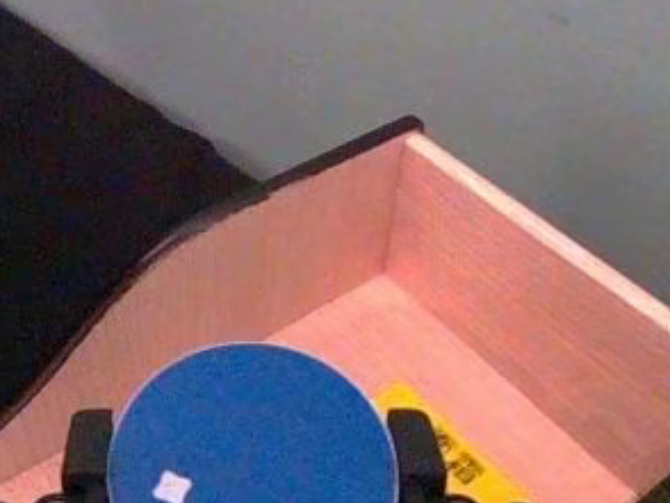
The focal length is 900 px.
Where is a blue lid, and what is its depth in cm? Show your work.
Position in the image: (251, 476)
Edge pixels: (108, 477), (395, 477)
Span in the image = 395 - 108 = 287 px
Physical span ~ 4.6 cm
Distance from the camera = focal length * physical span / span in the image = 900 * 4.6 / 287 = 14.4 cm
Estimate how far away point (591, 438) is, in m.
0.23
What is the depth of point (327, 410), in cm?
14.8
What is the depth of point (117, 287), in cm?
21.6
